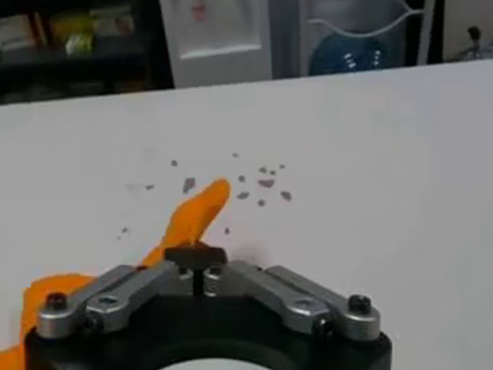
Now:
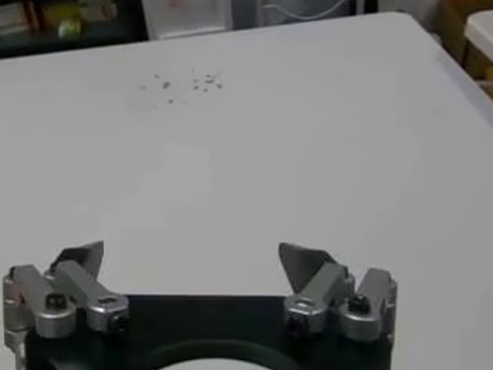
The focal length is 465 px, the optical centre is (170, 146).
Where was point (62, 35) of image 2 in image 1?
[70, 52]
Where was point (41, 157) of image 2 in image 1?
out of view
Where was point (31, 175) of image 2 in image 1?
out of view
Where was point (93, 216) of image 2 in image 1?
out of view
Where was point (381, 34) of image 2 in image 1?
out of view
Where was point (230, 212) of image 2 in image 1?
out of view
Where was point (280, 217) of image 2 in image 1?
out of view
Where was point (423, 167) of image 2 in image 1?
out of view
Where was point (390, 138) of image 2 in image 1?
out of view
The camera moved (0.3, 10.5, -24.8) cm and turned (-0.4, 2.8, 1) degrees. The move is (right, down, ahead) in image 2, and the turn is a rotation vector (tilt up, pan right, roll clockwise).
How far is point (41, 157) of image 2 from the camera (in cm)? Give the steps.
Match in image 1: out of view, so can't triangulate
Depth by eye ≈ 50.4 cm
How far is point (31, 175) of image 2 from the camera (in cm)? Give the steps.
Match in image 1: out of view, so can't triangulate
Depth by eye ≈ 48.0 cm
